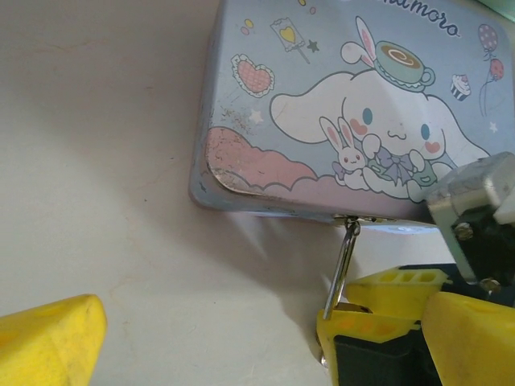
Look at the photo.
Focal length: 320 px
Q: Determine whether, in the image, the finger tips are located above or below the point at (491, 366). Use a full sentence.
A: The finger tips appear above the point at (491, 366) in the image.
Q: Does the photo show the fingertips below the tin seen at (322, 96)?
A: Yes.
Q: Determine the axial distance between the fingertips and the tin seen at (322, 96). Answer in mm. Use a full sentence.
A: The approach-axis offset between the TCP and the tin seen at (322, 96) is 77 millimeters.
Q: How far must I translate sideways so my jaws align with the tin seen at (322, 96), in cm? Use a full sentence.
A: The left-right offset of the tin seen at (322, 96) with respect to the end effector is 3 centimeters right.
